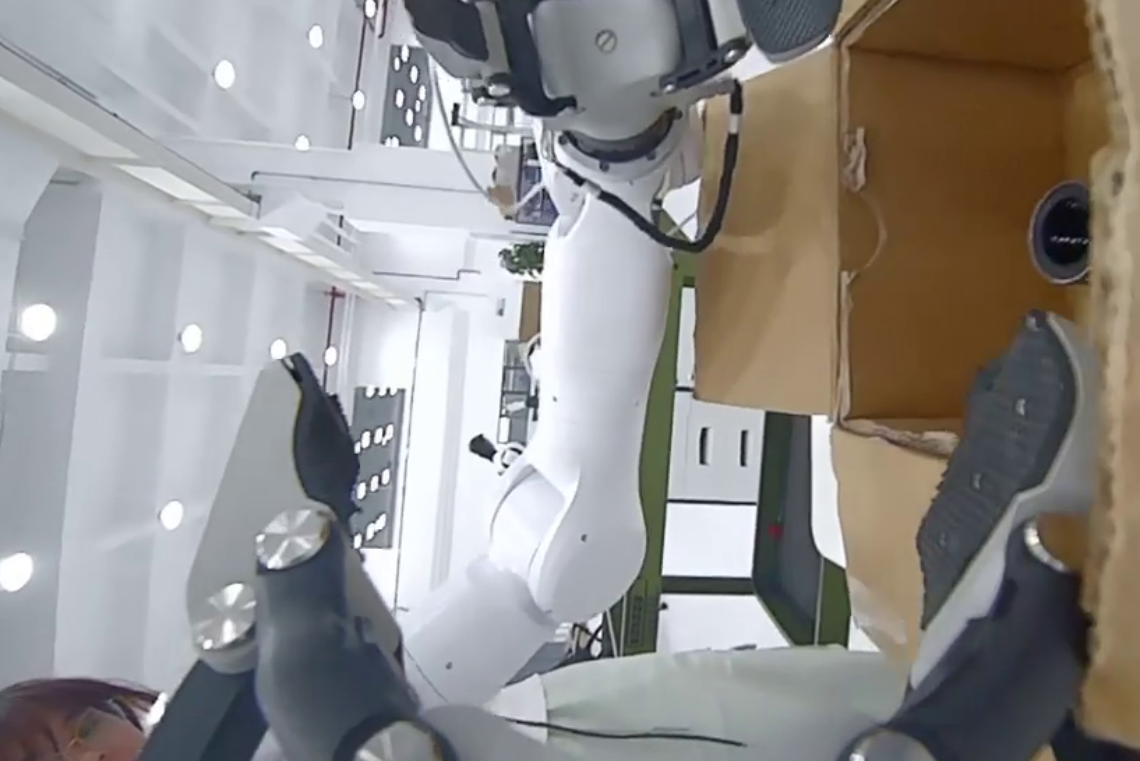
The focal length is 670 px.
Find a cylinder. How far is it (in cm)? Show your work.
Location: (1059, 233)
Edges: (1060, 183), (1060, 285)
Size in the image = 285 − 183 = 102 px
Physical size ≈ 5.2 cm
Depth = focal length × physical size ÷ size in the image = 670 × 5.2 ÷ 102 = 34.2 cm
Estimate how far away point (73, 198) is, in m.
4.411
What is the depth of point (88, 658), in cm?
458.3
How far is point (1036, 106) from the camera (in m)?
0.414
